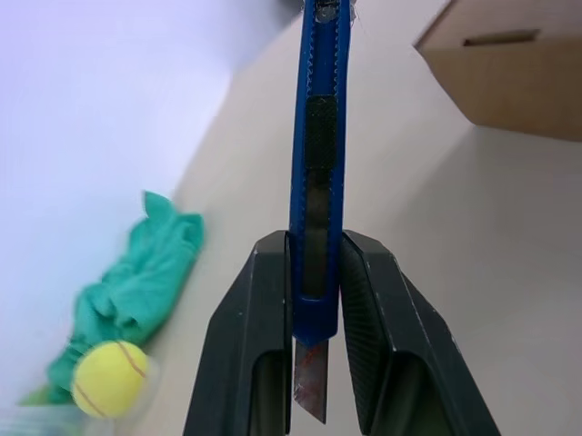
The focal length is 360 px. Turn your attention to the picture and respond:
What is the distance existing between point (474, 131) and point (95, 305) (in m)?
0.40

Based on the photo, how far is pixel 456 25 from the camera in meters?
0.18

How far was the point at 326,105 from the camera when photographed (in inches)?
3.53

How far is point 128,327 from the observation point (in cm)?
38.6

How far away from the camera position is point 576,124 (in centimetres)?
15.6

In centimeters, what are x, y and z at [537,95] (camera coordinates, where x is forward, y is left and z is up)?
(15.7, -10.9, 5.5)

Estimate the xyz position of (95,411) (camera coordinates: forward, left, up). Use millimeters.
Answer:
(308, 171, -169)

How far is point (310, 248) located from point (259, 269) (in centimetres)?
2.0

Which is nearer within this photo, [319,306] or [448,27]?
[319,306]

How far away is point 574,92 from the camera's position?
0.462ft

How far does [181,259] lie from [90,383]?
15.7 cm

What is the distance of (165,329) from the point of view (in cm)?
40.2

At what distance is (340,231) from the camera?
0.09m

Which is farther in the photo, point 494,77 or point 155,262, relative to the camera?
point 155,262

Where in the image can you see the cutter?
(318, 154)

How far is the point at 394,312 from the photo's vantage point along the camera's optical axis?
0.208ft

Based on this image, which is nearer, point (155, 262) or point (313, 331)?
point (313, 331)

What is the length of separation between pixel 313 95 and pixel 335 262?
4.2cm
